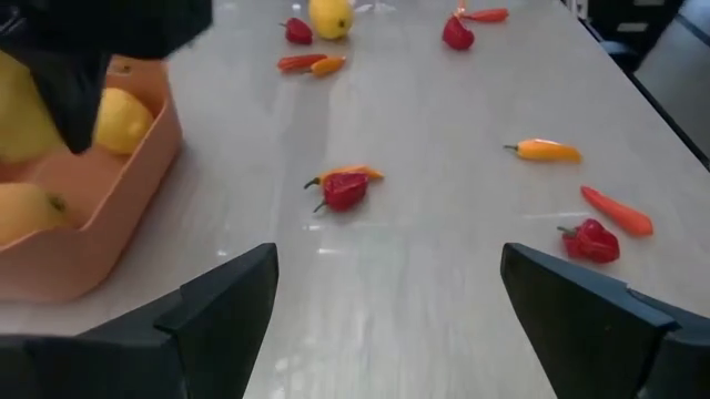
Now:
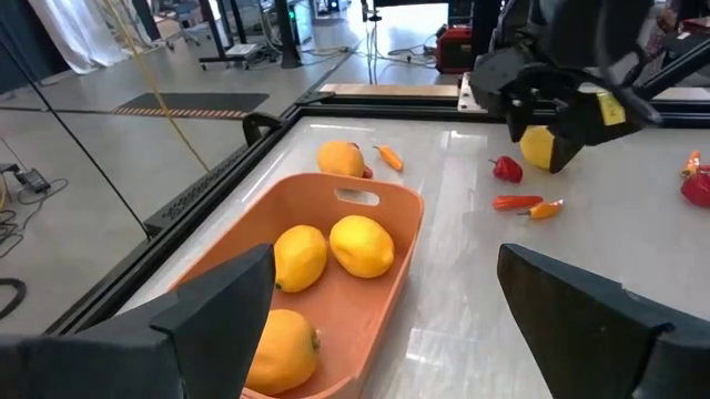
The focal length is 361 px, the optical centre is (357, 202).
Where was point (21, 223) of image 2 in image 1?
out of view
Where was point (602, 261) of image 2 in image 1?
[368, 104]
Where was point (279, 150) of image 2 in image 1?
hidden
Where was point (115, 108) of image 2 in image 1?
out of view
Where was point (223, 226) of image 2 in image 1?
out of view
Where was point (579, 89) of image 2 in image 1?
out of view
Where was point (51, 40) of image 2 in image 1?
out of view
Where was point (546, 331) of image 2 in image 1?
on the gripper
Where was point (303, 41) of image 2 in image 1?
out of view
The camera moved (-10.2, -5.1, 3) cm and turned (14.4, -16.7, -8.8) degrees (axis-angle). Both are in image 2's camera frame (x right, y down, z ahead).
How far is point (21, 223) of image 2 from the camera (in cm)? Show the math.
In image 1: out of view, so can't triangulate
Depth by eye ≈ 203.0 cm
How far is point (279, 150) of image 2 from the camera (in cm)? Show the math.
In image 1: hidden, so can't triangulate
Depth by eye ≈ 57.4 cm
